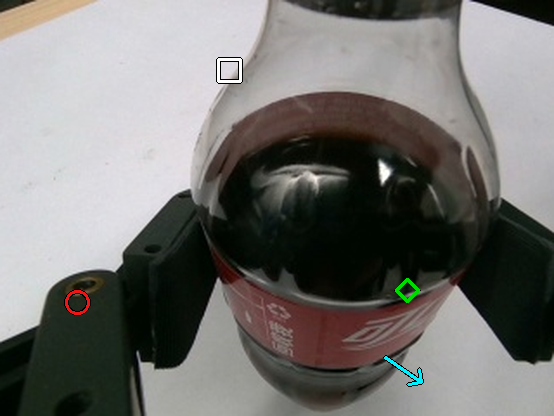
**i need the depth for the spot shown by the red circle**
Roughly 68 millimeters

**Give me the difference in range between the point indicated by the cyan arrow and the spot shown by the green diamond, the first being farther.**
Roughly 114 millimeters

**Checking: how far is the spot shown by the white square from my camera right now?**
Roughly 332 millimeters

